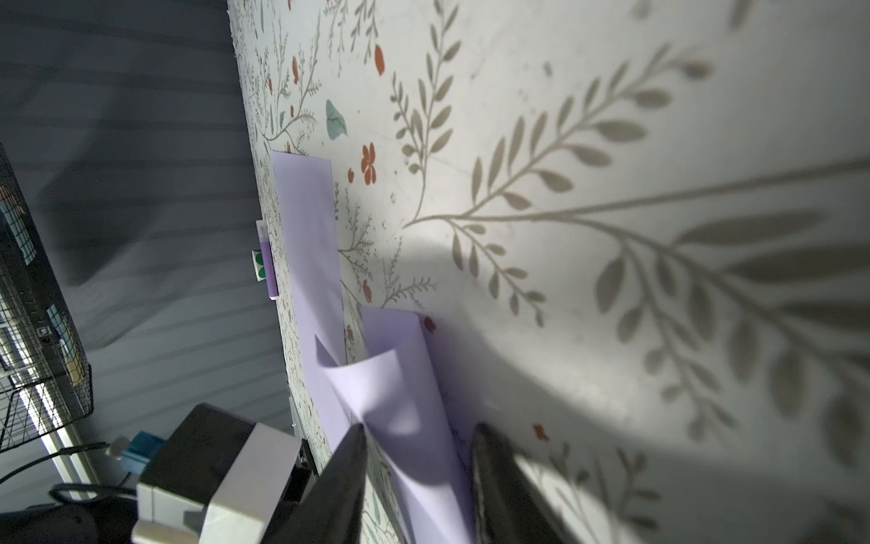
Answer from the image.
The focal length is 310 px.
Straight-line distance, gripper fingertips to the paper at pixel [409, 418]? 14 mm
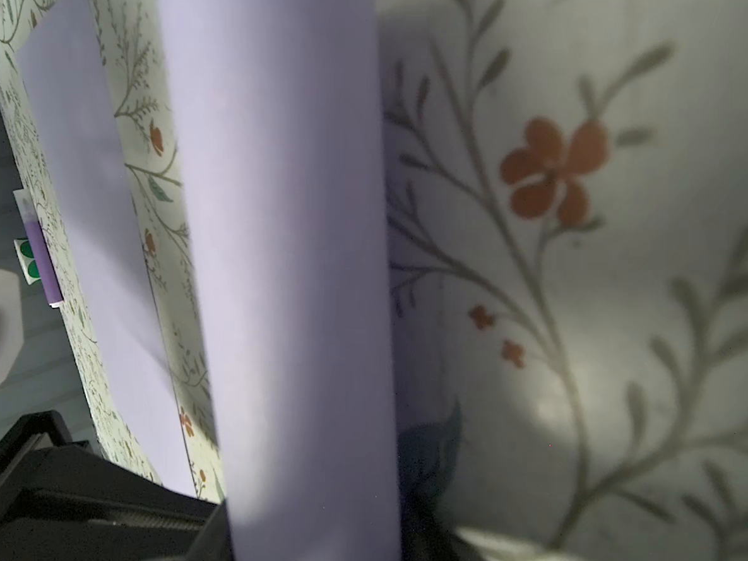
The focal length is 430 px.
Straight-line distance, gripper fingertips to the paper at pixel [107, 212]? 205 mm
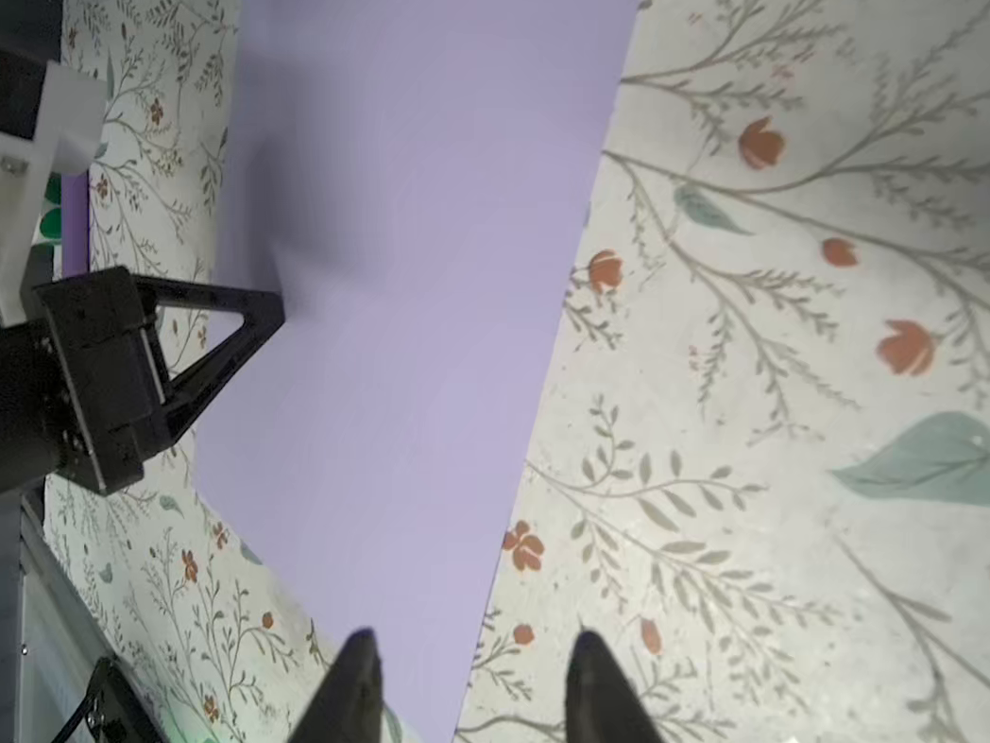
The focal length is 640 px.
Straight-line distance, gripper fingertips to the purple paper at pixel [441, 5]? 202 mm
